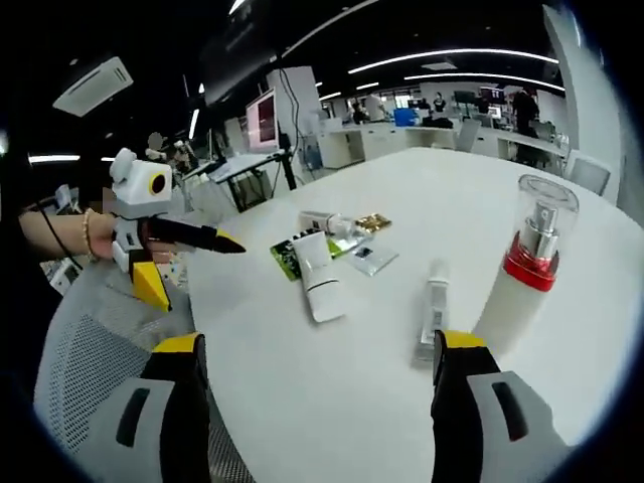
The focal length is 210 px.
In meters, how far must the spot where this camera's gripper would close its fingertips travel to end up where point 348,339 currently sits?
0.094

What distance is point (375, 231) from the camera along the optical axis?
1.220ft

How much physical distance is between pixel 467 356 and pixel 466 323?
16.0cm

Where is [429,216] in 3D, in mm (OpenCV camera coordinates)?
(215, -50, 377)

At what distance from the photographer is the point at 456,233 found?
0.311 m

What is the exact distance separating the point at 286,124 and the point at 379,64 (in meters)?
3.136

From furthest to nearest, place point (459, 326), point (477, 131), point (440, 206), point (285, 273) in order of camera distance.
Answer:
point (477, 131) > point (440, 206) > point (285, 273) > point (459, 326)

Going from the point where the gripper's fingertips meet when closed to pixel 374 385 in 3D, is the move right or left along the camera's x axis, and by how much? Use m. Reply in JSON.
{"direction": "right", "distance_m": 0.039}

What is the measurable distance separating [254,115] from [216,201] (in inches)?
45.15

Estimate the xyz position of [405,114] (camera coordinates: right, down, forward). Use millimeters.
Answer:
(1102, -1648, 2217)

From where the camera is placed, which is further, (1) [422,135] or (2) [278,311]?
(1) [422,135]

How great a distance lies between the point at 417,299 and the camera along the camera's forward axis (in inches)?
8.98

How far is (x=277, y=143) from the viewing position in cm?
67.8

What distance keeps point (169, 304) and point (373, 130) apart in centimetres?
305.4

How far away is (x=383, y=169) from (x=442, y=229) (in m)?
0.448

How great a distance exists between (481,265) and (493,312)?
186 mm

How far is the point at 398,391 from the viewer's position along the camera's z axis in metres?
0.144

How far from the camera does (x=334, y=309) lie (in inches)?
9.01

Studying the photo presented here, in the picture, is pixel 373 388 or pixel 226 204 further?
pixel 226 204

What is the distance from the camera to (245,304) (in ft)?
0.938

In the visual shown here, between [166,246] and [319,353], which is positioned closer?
[319,353]

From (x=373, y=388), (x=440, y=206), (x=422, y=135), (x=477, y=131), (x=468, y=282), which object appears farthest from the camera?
(x=422, y=135)

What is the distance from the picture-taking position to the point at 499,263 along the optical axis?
0.227 meters

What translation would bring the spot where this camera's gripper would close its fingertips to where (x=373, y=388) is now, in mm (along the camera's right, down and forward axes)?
(38, 76, 26)

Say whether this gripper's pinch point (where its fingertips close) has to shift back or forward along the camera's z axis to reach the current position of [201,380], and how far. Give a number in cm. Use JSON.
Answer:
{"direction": "back", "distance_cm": 5.8}

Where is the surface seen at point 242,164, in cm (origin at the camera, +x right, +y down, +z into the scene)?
(-28.9, -29.2, 72.5)

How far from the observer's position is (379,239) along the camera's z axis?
1.143ft
